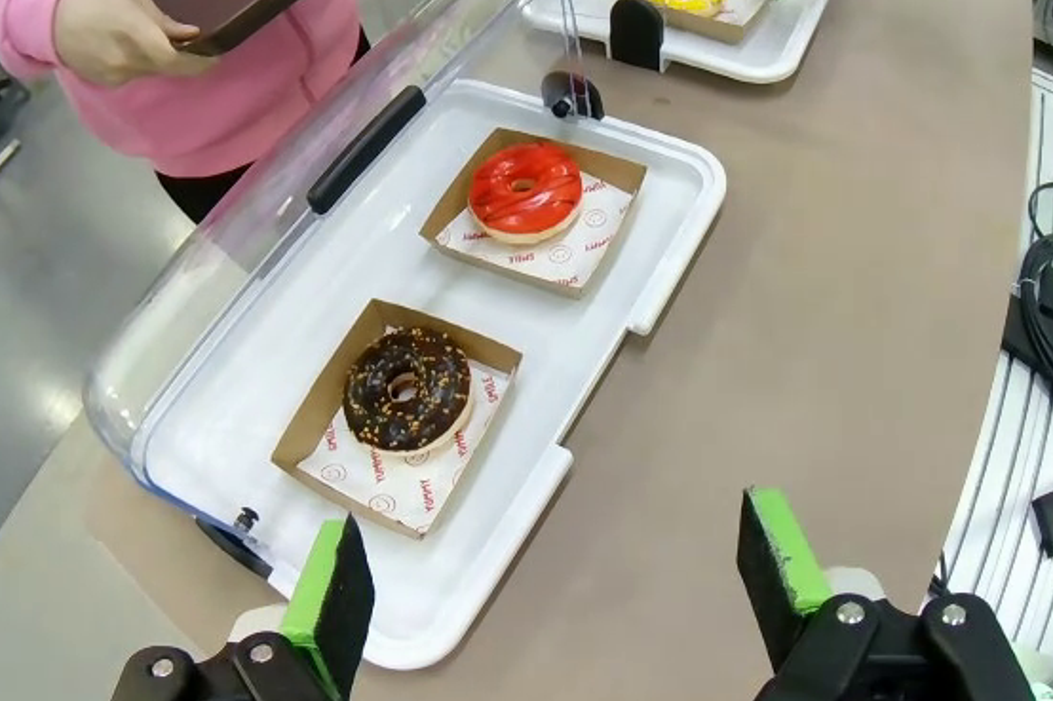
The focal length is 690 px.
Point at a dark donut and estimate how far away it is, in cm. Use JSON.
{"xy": [417, 359], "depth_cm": 47.0}
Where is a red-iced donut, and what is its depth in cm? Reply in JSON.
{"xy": [527, 189], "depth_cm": 54.2}
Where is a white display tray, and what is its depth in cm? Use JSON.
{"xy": [206, 439], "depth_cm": 49.3}
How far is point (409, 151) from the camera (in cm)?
62.0
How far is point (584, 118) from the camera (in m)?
0.583
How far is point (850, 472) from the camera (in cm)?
42.2
